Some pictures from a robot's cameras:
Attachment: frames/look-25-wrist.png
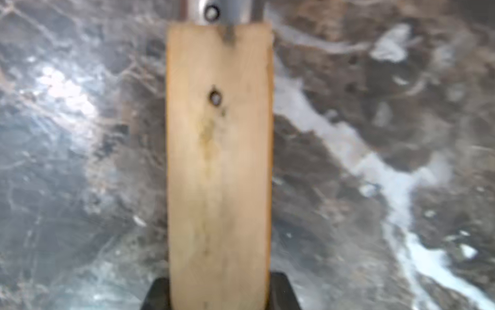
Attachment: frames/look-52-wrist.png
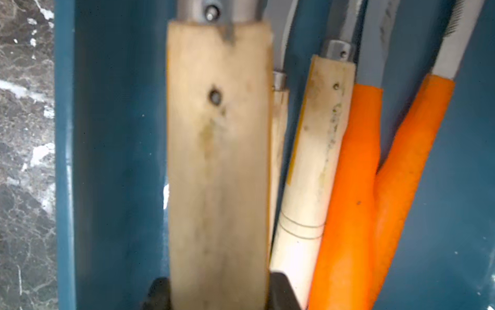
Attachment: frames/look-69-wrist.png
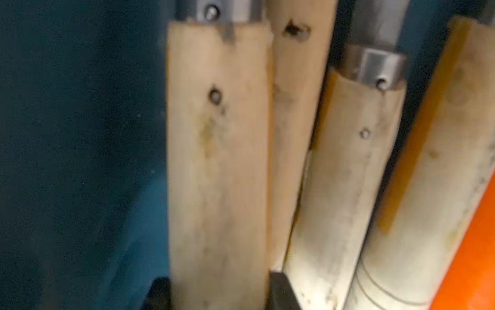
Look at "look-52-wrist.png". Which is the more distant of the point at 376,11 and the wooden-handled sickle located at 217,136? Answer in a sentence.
It's the point at 376,11.
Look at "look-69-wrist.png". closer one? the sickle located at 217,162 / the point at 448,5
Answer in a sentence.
The sickle located at 217,162 sits closer.
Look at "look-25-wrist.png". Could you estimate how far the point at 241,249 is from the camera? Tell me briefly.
About 2.9 inches from the camera.
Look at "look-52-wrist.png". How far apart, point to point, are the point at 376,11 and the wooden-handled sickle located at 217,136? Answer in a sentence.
My estimate is 5.4 inches.
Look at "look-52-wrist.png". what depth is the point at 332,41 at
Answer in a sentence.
I'd estimate 6.5 inches.
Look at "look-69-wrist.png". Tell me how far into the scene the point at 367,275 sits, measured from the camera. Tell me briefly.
4.9 inches.
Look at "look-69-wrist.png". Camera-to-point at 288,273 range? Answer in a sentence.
It's roughly 4.8 inches from the lens.
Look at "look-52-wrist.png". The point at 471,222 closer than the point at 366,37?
No
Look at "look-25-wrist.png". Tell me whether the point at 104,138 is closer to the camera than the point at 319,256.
Yes
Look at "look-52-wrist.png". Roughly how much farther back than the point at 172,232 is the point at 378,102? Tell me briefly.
4.0 inches behind.
